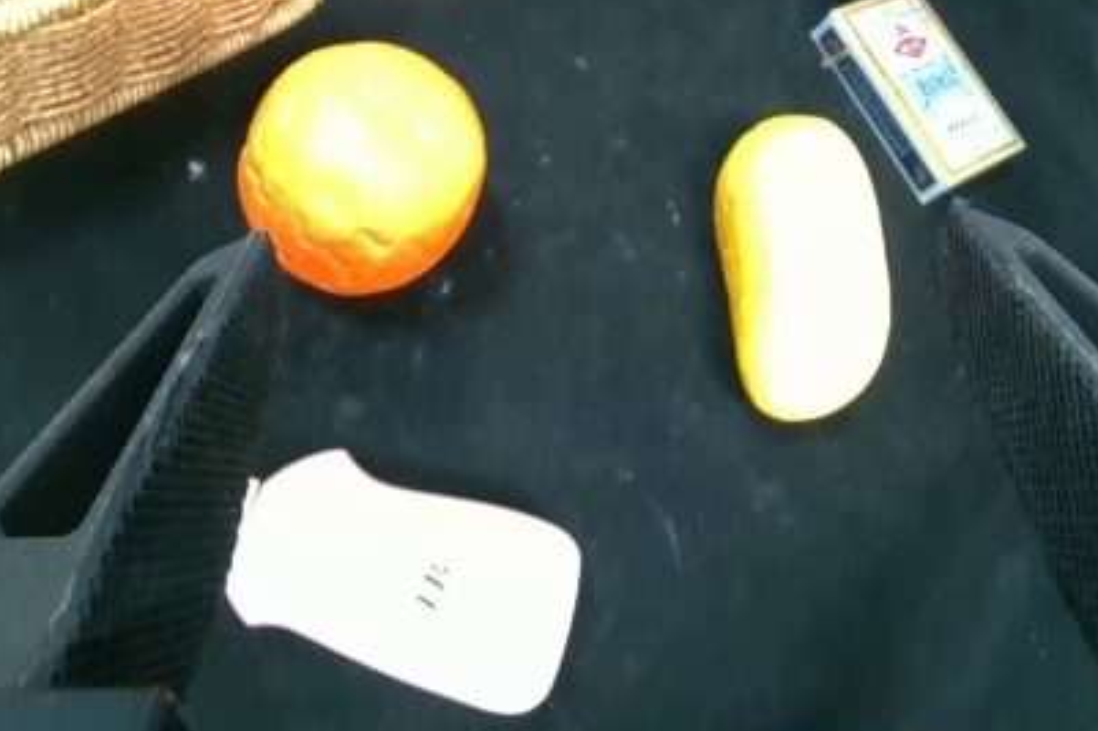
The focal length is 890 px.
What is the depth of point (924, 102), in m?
0.404
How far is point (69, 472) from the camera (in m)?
0.081
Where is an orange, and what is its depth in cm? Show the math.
Position in the image: (362, 168)
Opposite edges: (304, 281), (417, 56)
Size in the image = √((417 − 304)² + (281 − 56)²) = 252 px
Real size ≈ 7.3 cm
Depth = focal length × real size ÷ size in the image = 890 × 7.3 ÷ 252 = 25.8 cm
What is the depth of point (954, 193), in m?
0.411
